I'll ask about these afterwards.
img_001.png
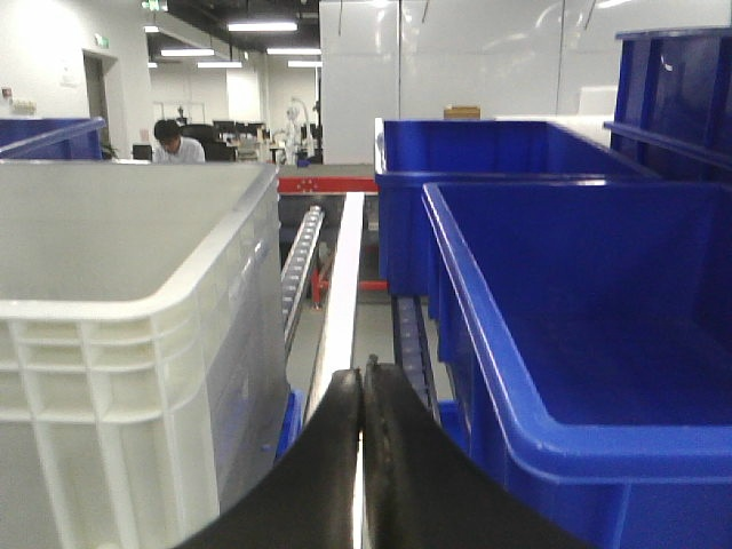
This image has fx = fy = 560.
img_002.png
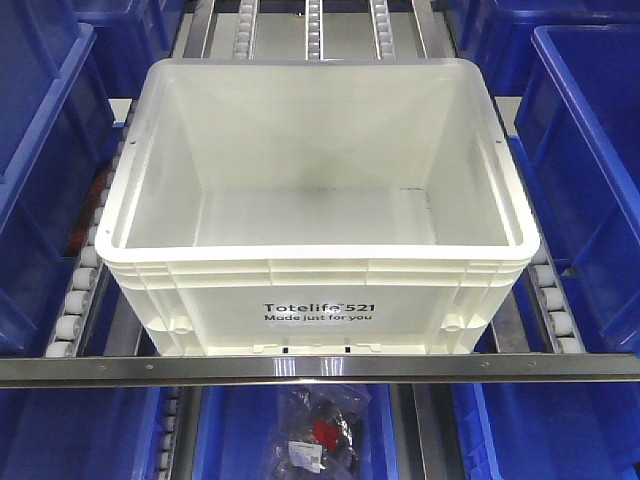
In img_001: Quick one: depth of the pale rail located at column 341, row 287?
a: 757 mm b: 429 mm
a
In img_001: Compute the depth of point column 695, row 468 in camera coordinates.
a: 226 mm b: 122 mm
a
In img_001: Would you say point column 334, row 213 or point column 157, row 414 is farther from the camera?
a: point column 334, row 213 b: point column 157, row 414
a
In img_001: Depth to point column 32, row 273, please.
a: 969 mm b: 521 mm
b
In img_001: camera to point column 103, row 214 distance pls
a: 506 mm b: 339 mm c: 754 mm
a
